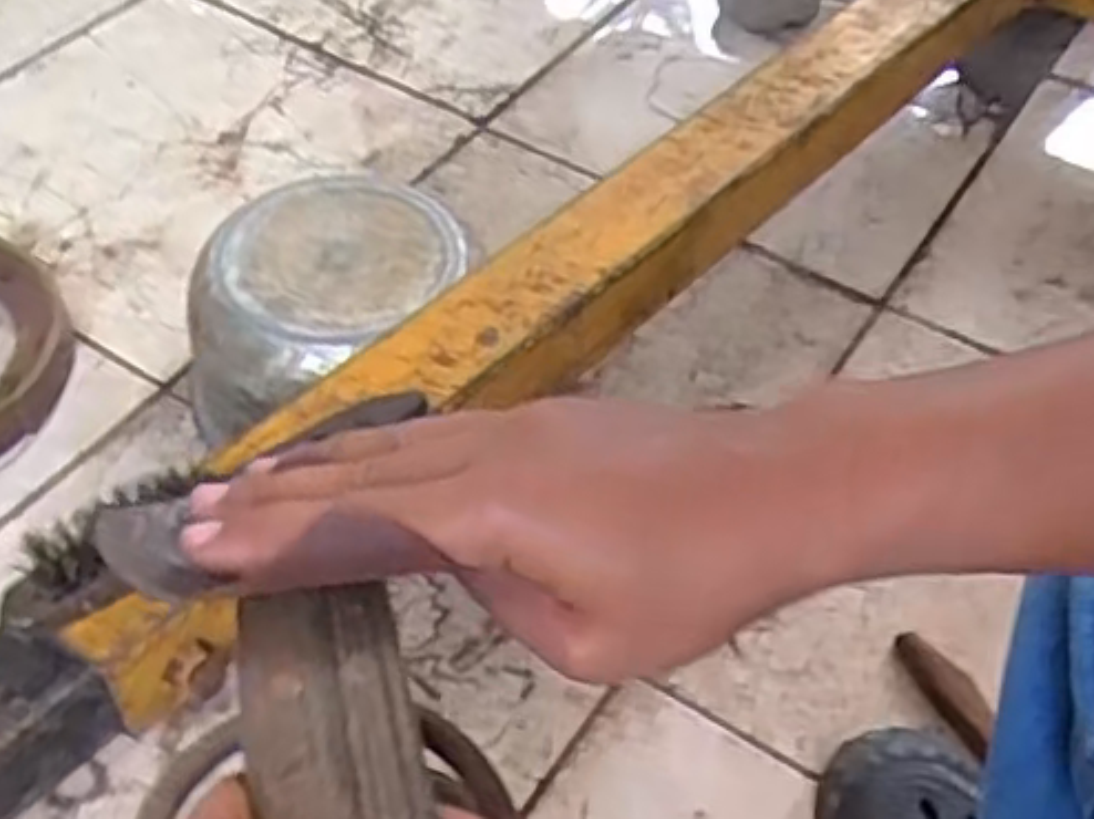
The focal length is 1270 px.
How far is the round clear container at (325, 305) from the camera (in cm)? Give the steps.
Endpoints: (193, 414), (463, 224)
True size ≈ 23.4 cm
Size in the image = √((463 - 193)² + (414 - 224)²) = 330 px
Depth = focal length · true size / size in the image = 1270 · 23.4 / 330 = 90.1 cm
